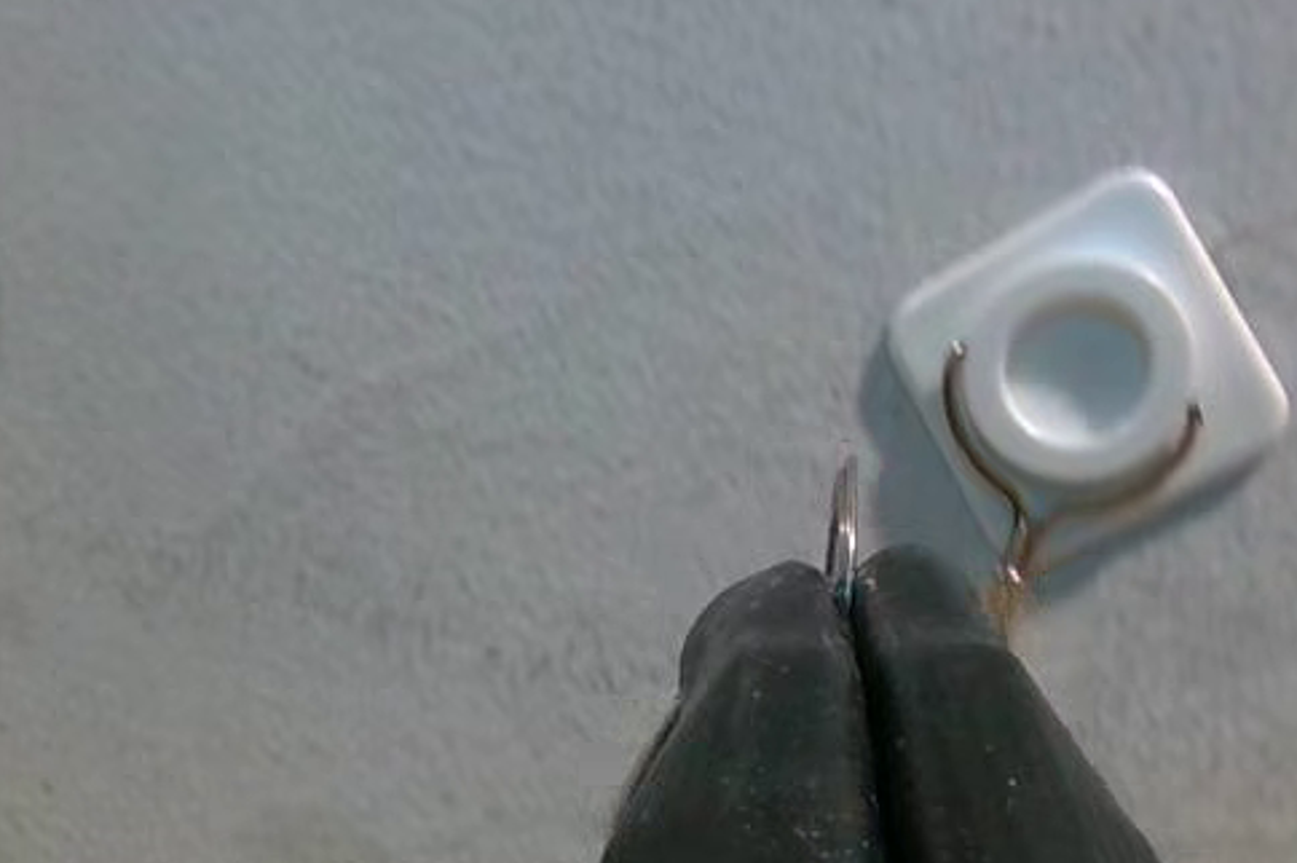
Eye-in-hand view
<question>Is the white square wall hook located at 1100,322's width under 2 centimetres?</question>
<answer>no</answer>
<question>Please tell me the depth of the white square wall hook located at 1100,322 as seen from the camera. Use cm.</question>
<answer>14.0</answer>
